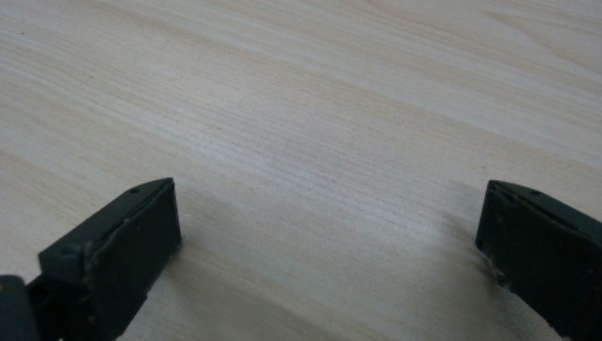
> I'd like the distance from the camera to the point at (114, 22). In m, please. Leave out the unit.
0.146
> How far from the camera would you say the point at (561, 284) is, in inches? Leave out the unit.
2.4
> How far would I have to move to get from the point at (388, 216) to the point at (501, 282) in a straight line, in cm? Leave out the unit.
3.8
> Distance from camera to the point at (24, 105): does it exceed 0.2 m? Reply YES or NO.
NO
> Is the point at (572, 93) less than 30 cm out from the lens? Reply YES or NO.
YES
